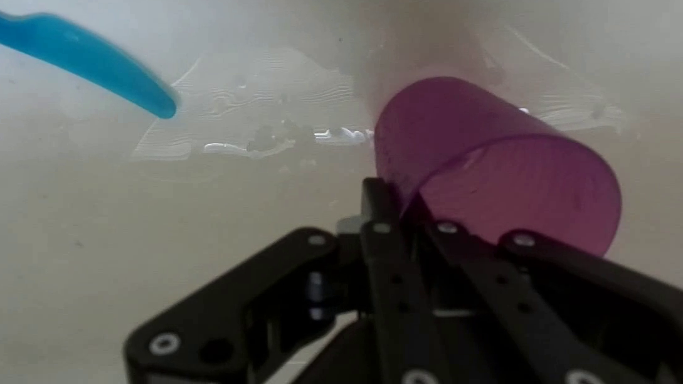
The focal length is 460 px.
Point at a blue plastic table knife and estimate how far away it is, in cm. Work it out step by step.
Position in the image: (73, 51)
Edges: (28, 55), (46, 13)
Span in pixels = sqrt((46 - 28)^2 + (55 - 13)^2) = 46 px
True span: about 2.2 cm
Distance = focal length * true span / span in pixels = 460 * 2.2 / 46 = 22.0 cm
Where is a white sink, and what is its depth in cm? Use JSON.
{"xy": [116, 259], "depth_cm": 28.1}
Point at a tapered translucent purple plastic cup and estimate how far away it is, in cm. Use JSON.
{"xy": [443, 121], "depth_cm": 15.8}
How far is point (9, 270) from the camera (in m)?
0.289
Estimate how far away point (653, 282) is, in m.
0.103
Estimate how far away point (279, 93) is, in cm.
22.5
